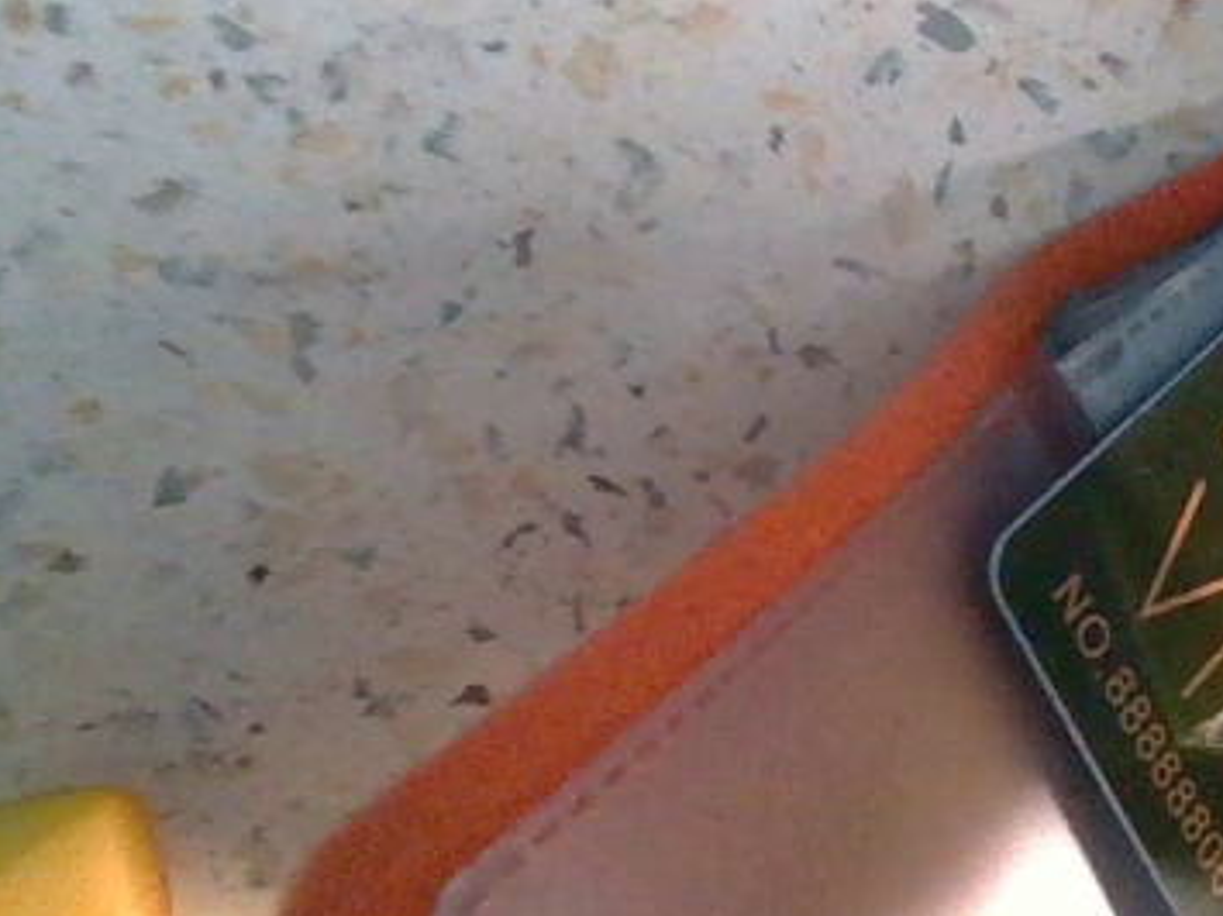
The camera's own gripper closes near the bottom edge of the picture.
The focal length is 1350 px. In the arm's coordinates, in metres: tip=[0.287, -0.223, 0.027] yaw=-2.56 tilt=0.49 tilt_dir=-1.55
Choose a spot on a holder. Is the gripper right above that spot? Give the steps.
Holder: at (621, 724)
Spot straight below the gripper: (778, 823)
Error right in the picture ≈ -0.011 m
Error up in the picture ≈ 0.009 m
Picture right, in the arm's axes = (cos(yaw), sin(yaw)) = (cos(-2.56), sin(-2.56)) = (-0.836, -0.549)
Picture up, in the arm's axes = (-sin(yaw), cos(yaw)) = (0.549, -0.836)
Move = error right × picture right + error up × picture up = -0.011 × (-0.836, -0.549) + 0.009 × (0.549, -0.836) = (0.014, -0.001) m
Goal = tip + move = (0.287, -0.223) + (0.014, -0.001) = (0.301, -0.224) m
Distance to move = √(0.014² + (-0.001)²) = 0.014 m
Lined up (within 0.02 m)? 0.014 < 0.02, so yes
